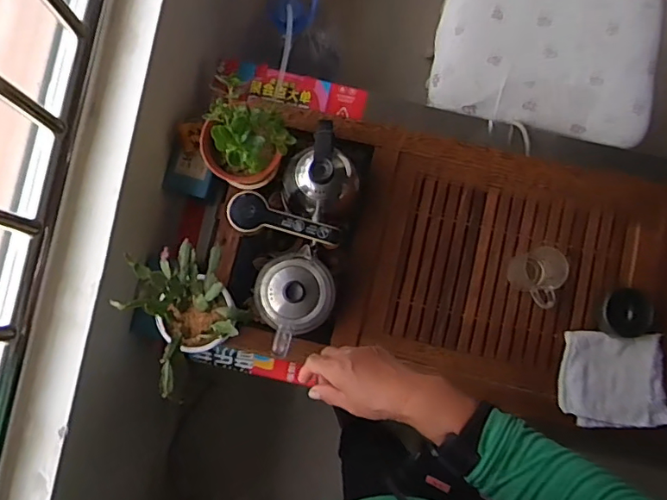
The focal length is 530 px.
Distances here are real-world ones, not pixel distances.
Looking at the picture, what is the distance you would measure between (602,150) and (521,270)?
333 millimetres

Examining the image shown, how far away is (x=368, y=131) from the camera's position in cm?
96.0

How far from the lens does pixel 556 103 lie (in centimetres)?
106.9

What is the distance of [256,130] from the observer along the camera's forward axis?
82.0 centimetres

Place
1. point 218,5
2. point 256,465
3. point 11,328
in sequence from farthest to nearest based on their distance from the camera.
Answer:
1. point 256,465
2. point 218,5
3. point 11,328

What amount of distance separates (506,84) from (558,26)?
14.9 centimetres

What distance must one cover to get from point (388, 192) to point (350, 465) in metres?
0.509

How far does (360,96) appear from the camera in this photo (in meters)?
1.054

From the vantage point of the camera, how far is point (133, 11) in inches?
31.82

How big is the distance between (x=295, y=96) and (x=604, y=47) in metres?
0.619

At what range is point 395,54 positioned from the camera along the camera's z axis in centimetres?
196.2

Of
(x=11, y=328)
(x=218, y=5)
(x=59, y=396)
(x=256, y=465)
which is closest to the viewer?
(x=11, y=328)

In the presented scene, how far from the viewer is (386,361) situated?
55.6 cm

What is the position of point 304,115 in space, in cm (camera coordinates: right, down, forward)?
(-5.4, -24.6, 96.8)

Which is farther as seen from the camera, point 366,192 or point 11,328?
point 366,192

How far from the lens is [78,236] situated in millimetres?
776

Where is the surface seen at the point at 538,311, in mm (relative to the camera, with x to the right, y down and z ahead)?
(357, 108, 930)

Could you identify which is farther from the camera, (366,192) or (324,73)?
(324,73)

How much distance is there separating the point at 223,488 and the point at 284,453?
17.5 cm

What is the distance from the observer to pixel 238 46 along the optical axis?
1.189 meters

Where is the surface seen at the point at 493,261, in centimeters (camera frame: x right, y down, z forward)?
(28.8, 2.1, 95.6)

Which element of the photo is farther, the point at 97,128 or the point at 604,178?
the point at 604,178

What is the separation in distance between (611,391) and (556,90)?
1.906 ft
